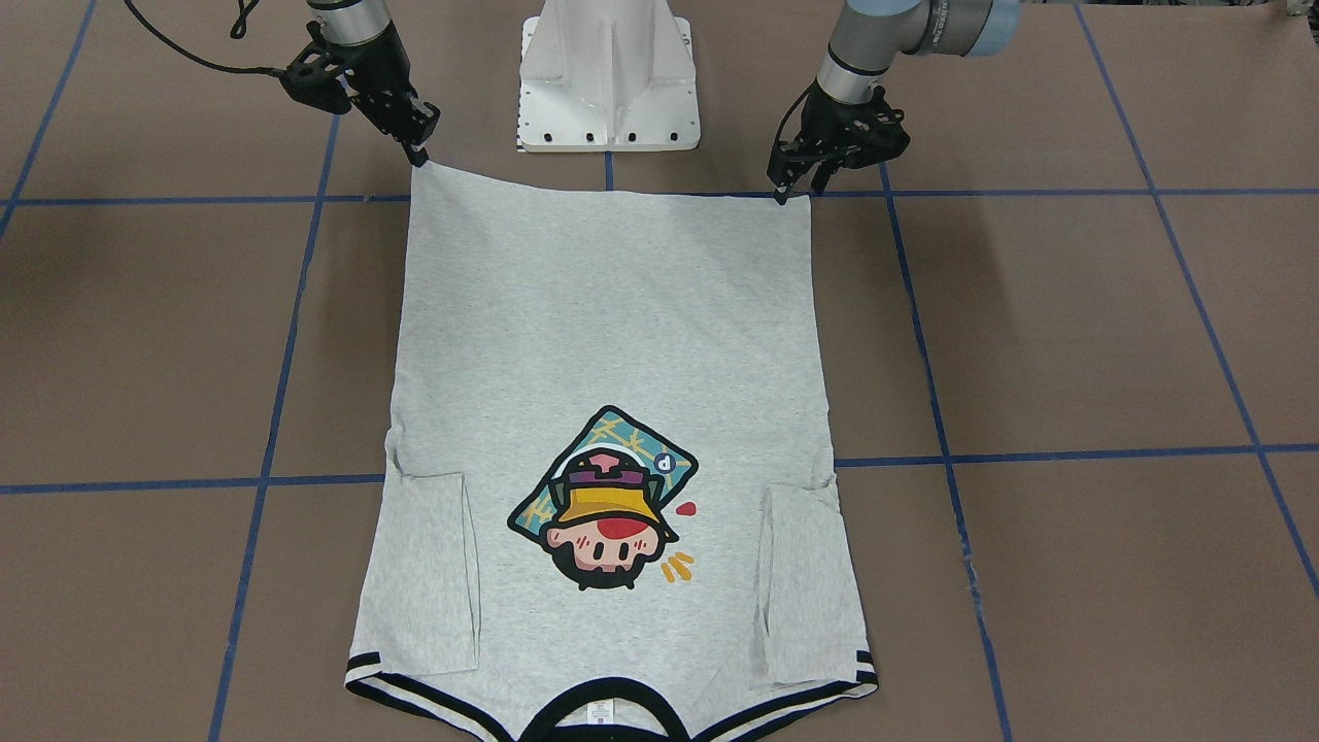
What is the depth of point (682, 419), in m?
0.863
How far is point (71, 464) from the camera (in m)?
0.811
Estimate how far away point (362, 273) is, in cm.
92.9
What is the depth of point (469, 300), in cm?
91.0
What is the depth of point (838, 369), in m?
0.901
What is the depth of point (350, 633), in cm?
74.3
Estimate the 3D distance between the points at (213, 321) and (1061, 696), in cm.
107.4
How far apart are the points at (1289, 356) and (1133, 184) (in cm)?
31.3
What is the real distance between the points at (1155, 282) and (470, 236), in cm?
93.0
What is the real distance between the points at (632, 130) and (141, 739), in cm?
91.5
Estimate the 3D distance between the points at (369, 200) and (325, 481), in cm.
39.6
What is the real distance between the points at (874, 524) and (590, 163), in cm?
62.5
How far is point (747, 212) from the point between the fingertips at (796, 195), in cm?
7.8
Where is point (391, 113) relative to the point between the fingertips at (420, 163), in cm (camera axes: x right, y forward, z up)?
-0.5, -9.1, 3.2
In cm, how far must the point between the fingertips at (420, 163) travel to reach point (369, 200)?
10.0
